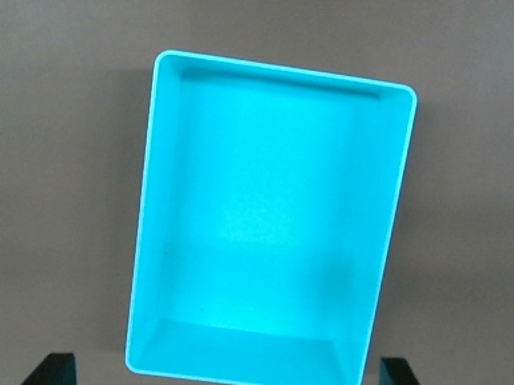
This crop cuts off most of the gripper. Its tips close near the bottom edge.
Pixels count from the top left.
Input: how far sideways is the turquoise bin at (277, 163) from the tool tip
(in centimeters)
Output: 3 cm right.
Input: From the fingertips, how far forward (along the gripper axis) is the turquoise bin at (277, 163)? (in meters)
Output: I'd say 0.41 m.
